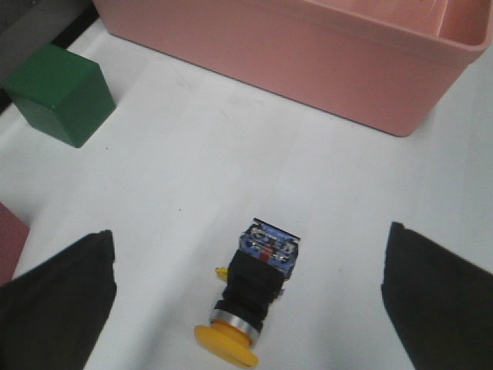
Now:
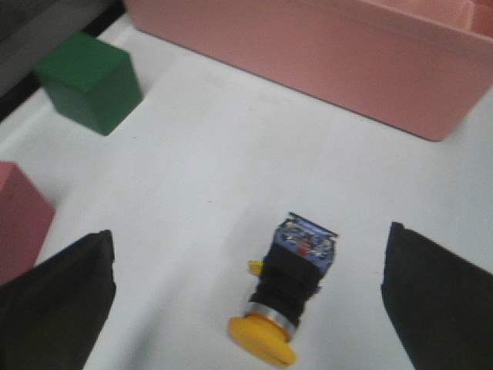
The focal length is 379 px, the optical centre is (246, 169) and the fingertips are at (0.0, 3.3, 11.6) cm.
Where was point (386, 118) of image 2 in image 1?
[355, 116]
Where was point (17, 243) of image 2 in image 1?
out of view
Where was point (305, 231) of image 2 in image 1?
[268, 236]
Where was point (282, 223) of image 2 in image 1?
[247, 229]
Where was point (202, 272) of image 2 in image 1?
[173, 281]
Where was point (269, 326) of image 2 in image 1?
[232, 332]
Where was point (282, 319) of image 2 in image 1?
[244, 325]
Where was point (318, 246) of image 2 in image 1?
[280, 250]
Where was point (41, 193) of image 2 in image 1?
[14, 212]
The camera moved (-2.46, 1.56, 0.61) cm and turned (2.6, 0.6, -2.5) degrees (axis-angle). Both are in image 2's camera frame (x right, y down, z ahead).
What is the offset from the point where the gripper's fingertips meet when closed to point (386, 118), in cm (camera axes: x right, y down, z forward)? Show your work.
In image 1: (355, 116)
Lens distortion: small
Corrected for the turn = (355, 116) rotated by (-2.6, -0.6, 2.5) degrees = (352, 138)
Disparity in x = 352 − 386 = -34 px
Pixels from centre = 352 − 246 = 106 px
Depth = (focal length × move right − pixels from centre × move ahead) / disparity = (379 × (-2.46) − 106 × 0.61) / (-34) = (-932.34 − 64.66) / (-34) = -997 / (-34) = 29.3 cm
Right of the camera = (x − centre x) × depth / focal length = (386 − 246) × 29.3 / 379 = 10.8 cm
Down from the camera = (y − centre y) × depth / focal length = (118 − 169) × 29.3 / 379 = -3.9 cm
From the fingertips = (right, down, depth) − fingertips = (10.8, -3.9, 29.3) − (0.0, 3.3, 11.6) = (10.8, -7.2, 17.7) cm
Between the fingers? no
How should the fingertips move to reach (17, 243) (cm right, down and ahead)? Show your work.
In image 1: out of view, so can't triangulate
Depth by eye ≈ 20.9 cm
Right of the camera ≈ -12.5 cm
Down from the camera ≈ 4.0 cm
From the fingertips = (right, down, depth) − fingertips = (-12.5, 4.0, 20.9) − (0.0, 3.3, 11.6) = (-12.5, 0.7, 9.3) cm
Between the fingers? no
